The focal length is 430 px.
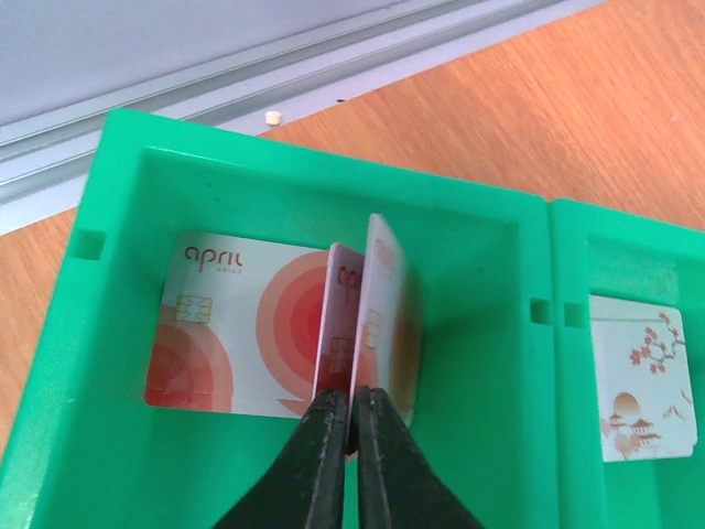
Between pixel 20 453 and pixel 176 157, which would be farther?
pixel 176 157

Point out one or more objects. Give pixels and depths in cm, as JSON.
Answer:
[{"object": "pale red-marked credit card", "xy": [368, 298], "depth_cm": 9.7}, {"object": "red credit card", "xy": [226, 331], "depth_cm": 14.4}, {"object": "green tray", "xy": [485, 231], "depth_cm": 12.8}, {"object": "drawing", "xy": [650, 374], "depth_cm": 17.7}]

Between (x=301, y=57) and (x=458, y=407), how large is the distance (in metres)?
0.205

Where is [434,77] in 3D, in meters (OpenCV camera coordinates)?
(0.046, -0.098, 0.230)

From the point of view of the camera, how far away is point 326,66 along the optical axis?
0.244 m

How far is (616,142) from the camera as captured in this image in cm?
24.8

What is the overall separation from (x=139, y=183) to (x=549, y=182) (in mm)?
202

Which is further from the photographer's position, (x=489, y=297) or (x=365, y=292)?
(x=489, y=297)

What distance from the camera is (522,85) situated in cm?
24.3

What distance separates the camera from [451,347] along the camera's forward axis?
147mm

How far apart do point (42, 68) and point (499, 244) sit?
21.0cm

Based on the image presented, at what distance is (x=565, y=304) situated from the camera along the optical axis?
116 millimetres

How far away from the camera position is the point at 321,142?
0.665 feet

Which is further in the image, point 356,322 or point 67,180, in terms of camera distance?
point 67,180

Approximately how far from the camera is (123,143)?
0.329ft

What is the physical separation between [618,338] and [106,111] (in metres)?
0.257

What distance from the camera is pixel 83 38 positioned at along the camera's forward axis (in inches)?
7.54

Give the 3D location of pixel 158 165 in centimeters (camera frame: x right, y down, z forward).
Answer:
(-4.8, -2.4, 10.8)
